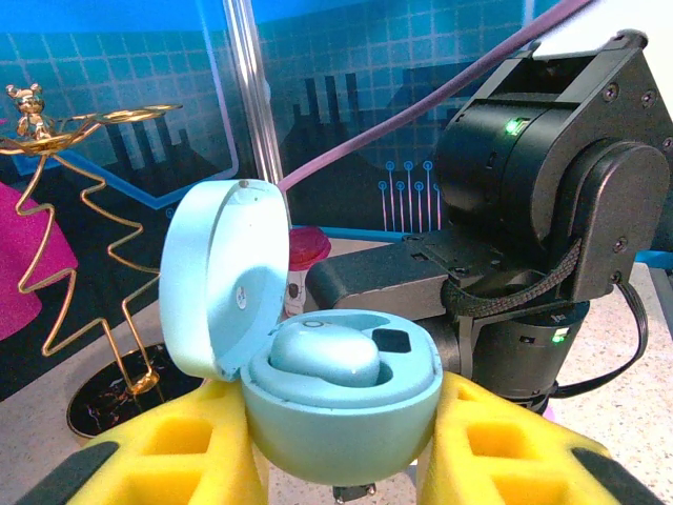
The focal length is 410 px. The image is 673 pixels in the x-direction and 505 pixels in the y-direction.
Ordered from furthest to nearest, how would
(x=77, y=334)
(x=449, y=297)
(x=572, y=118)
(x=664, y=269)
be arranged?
1. (x=664, y=269)
2. (x=77, y=334)
3. (x=449, y=297)
4. (x=572, y=118)

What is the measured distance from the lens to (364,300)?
0.15m

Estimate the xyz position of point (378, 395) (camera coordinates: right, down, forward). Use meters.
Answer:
(0.007, 0.023, 0.065)

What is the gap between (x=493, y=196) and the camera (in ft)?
0.52

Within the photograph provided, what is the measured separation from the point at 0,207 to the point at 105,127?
0.734ft

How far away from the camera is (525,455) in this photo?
0.209 feet

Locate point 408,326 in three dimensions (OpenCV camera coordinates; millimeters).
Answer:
(17, 17, 95)

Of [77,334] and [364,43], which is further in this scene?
[364,43]

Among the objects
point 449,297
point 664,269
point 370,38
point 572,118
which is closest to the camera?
point 572,118

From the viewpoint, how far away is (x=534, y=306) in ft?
0.53

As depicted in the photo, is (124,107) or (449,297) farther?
(124,107)

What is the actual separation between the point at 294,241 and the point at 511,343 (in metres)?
0.39

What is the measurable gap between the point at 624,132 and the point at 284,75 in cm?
74.5

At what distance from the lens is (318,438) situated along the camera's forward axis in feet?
0.21

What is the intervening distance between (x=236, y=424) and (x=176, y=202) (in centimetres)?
69.9

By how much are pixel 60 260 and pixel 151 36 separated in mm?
391

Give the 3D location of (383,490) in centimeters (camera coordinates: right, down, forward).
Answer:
(3.8, 19.4, 33.0)

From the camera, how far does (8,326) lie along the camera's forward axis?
1.162ft

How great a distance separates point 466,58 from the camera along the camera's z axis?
638 mm

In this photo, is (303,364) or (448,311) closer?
(303,364)

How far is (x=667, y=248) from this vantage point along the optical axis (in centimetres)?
62.2

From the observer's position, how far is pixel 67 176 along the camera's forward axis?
54.6cm

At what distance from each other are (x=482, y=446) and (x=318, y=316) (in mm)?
45
